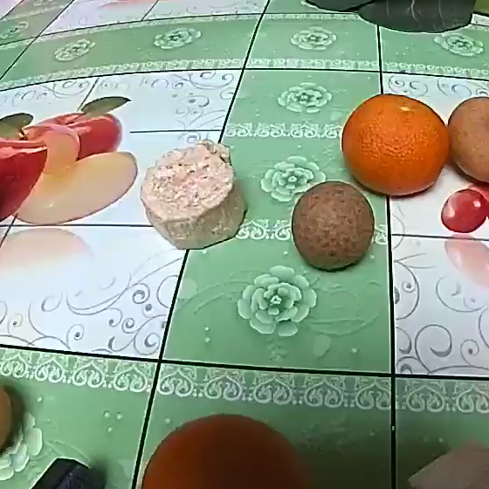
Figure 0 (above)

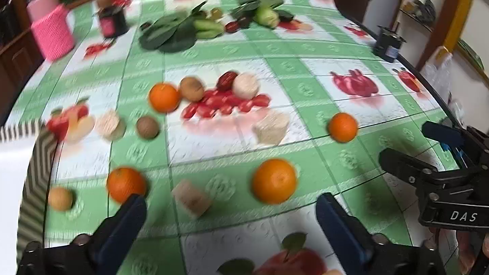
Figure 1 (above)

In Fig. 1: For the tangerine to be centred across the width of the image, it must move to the right.
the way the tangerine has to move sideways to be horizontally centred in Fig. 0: left.
